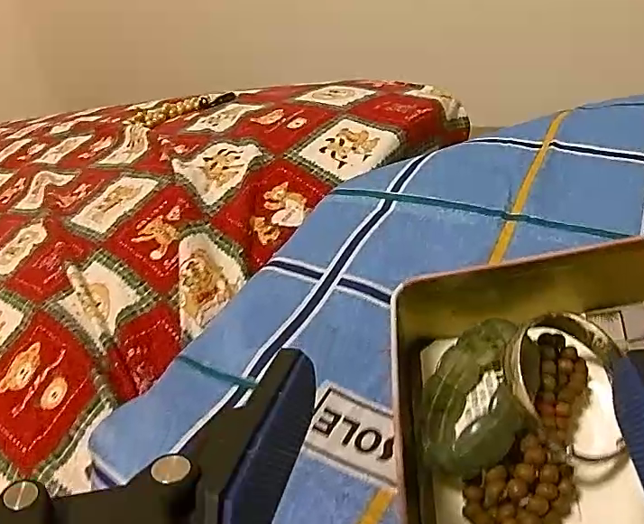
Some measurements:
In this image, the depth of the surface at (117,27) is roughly 175.1 cm.
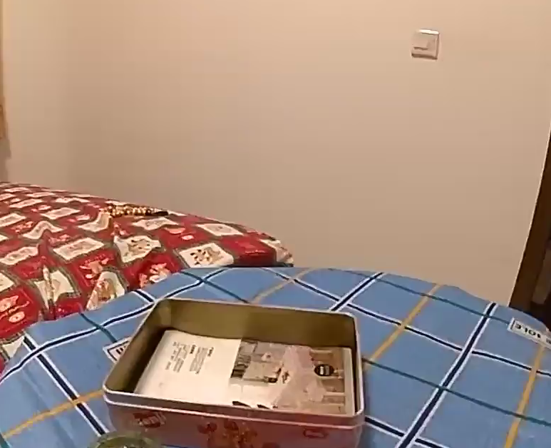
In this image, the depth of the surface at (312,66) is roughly 150.8 cm.
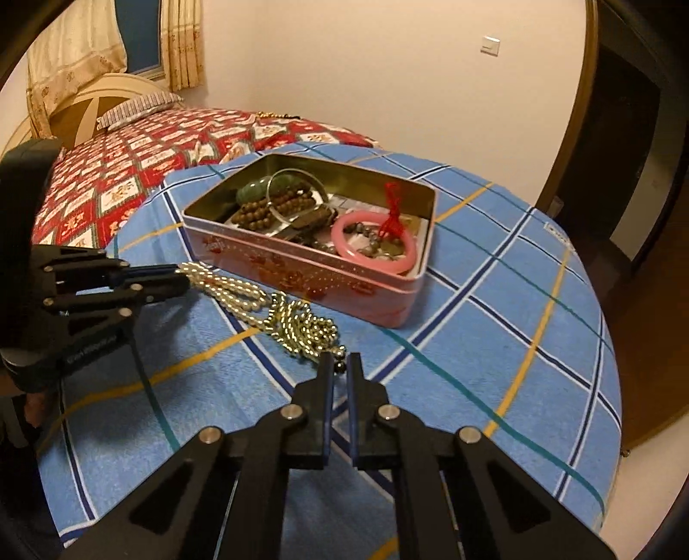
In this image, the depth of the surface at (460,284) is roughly 21.0 cm.
